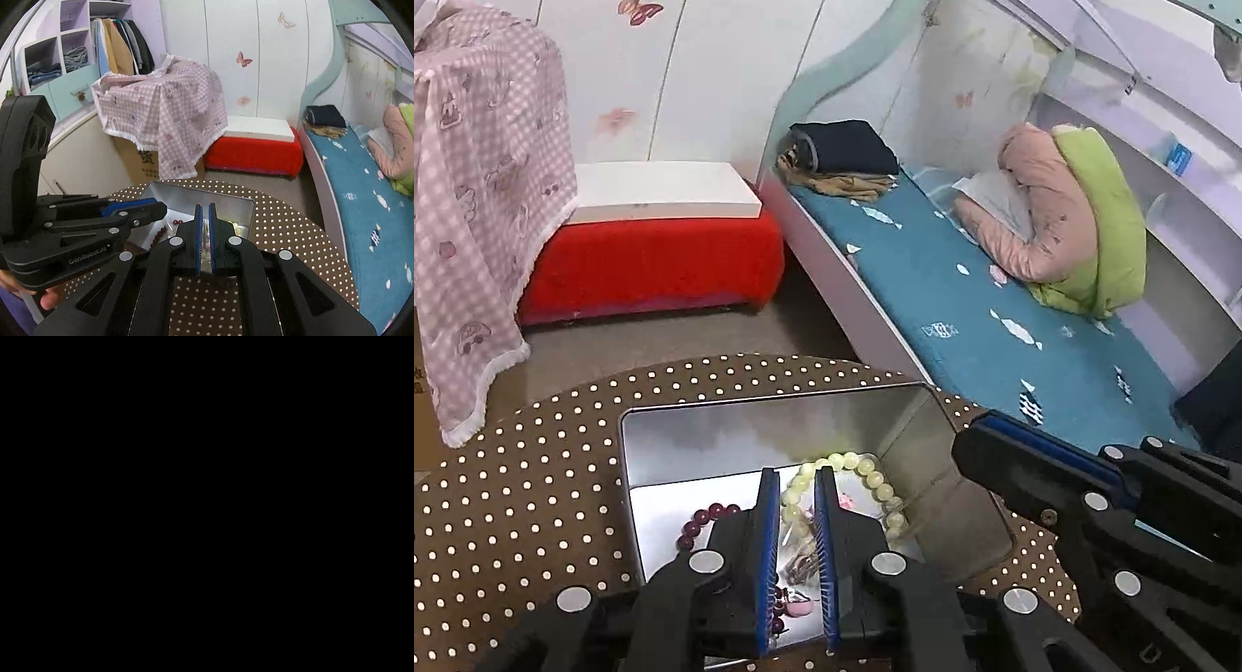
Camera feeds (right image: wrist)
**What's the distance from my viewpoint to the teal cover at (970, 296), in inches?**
The camera is 42.8 inches from the teal cover at (970, 296).

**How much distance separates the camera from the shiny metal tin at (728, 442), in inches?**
Estimated at 7.1 inches.

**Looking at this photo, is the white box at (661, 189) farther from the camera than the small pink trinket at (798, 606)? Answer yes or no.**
yes

